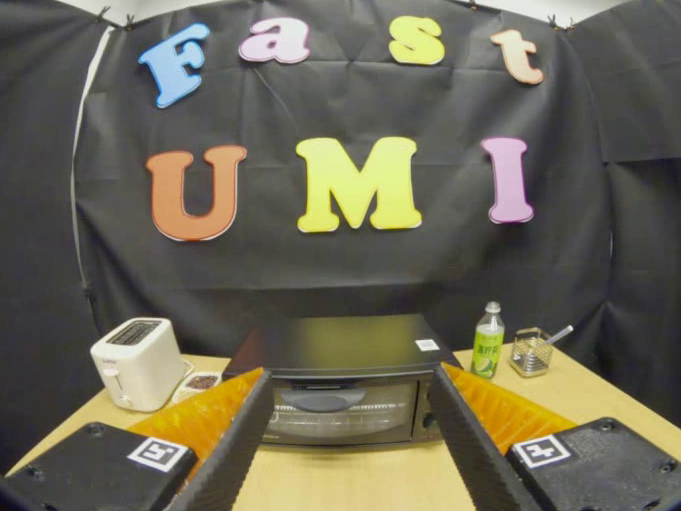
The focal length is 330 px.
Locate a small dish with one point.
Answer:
(201, 383)

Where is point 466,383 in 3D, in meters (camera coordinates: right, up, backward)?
(0.052, -0.061, -0.120)

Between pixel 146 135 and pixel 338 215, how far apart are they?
0.69 meters

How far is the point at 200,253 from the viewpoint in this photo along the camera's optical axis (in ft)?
2.83

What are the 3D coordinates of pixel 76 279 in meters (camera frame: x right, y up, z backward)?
(-0.831, -0.087, -0.777)

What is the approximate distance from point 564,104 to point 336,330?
3.996 ft

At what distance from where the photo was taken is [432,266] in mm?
885

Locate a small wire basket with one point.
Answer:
[533, 351]

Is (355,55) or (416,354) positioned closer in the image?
(416,354)

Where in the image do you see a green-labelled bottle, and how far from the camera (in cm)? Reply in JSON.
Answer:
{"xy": [488, 343], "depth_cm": 57.1}

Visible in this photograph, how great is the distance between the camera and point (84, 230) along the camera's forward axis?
2.635 ft

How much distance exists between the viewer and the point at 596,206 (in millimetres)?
881

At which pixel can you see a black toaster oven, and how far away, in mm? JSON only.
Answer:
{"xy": [344, 376], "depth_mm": 383}

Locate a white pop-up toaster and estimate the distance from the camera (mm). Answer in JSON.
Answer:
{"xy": [137, 362], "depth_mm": 468}

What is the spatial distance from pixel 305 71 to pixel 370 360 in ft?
3.19

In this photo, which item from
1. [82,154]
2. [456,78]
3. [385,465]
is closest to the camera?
[385,465]

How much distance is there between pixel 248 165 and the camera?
883mm

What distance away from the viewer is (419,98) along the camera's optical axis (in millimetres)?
921

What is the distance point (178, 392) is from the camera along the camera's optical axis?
1.830 ft

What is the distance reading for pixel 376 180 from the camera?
90.4 centimetres

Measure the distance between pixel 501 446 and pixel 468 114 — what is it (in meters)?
1.09
